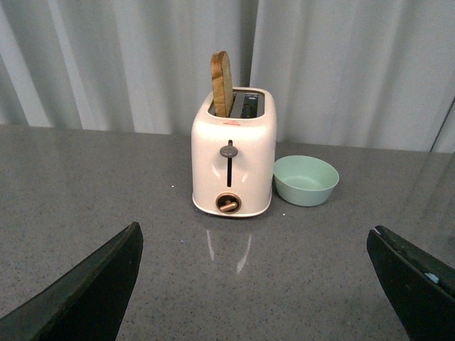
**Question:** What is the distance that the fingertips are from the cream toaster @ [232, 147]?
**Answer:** About 28.1 centimetres from the cream toaster @ [232, 147].

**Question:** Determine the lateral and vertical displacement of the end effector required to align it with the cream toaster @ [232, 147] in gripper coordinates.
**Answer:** It's 0.1 centimetres to the left and 8.8 centimetres down in the gripper's frame.

